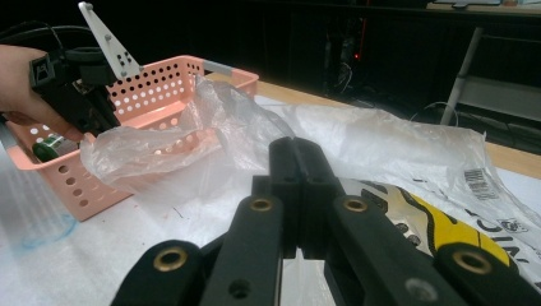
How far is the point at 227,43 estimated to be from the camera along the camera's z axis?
1504 millimetres

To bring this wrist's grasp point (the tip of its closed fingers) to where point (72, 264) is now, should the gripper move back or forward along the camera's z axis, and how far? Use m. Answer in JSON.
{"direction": "forward", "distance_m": 0.140}

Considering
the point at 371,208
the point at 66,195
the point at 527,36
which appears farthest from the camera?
the point at 527,36

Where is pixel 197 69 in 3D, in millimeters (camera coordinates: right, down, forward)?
(-137, -157, 521)

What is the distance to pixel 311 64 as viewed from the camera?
1727mm

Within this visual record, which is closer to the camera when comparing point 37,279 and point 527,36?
point 37,279

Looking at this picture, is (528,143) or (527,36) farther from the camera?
(528,143)

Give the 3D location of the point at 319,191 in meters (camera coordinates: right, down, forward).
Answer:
(0.014, 0.011, 0.078)

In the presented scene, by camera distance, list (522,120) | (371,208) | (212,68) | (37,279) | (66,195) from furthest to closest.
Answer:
(522,120) > (212,68) > (66,195) > (37,279) > (371,208)

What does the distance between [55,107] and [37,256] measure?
0.145m

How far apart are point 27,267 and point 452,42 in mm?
1791

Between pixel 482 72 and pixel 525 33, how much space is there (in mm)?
211

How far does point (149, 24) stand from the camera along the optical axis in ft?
3.754

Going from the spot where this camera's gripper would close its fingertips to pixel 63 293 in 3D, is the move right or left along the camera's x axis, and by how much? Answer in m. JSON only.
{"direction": "left", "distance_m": 0.181}

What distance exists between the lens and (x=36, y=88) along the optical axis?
26.2 centimetres

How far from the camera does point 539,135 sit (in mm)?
1512

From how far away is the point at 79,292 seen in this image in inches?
9.04

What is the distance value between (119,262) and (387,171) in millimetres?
300

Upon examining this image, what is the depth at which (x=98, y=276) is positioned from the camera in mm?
241

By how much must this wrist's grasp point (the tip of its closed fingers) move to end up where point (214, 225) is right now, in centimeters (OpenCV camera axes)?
(-6.5, 6.8, 17.1)

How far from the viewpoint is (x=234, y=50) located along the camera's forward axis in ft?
5.087

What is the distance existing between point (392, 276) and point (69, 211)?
0.325 meters

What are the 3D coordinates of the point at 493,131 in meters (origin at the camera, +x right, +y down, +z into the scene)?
(1.320, -0.123, 1.628)

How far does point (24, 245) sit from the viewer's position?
27.4 cm

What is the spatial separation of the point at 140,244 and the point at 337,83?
193.6 cm

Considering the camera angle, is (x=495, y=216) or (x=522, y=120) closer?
(x=495, y=216)

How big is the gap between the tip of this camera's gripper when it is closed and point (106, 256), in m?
0.235
